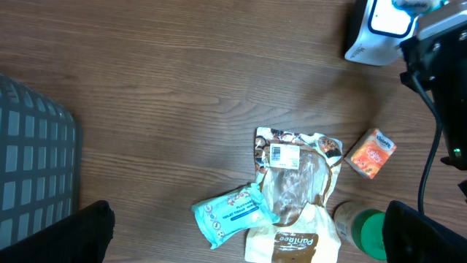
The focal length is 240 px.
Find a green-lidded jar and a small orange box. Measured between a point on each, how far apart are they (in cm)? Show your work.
Green-lidded jar: pixel (359, 219), depth ≈ 34.6 cm
Small orange box: pixel (373, 149), depth ≈ 40.1 cm
Gap in the image plane ≈ 11.3 cm
Depth gap = 40.1 − 34.6 = 5.5 cm
Straight-line distance = √(gap in the image plane² + depth gap²) = √(11.3² + 5.5²) = 12.6 cm
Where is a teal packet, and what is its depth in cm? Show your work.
Position in the image: (230, 212)
Edges: (200, 228), (265, 201)
Size in the image = √((265 − 200)² + (228 − 201)²) = 70 px
Actual size ≈ 11.5 cm
Depth = focal length × actual size ÷ size in the image = 240 × 11.5 ÷ 70 = 39.4 cm
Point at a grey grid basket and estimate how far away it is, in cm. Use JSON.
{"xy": [39, 127], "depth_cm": 28.4}
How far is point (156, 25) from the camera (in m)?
0.43
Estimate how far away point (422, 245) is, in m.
0.07
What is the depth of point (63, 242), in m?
0.07
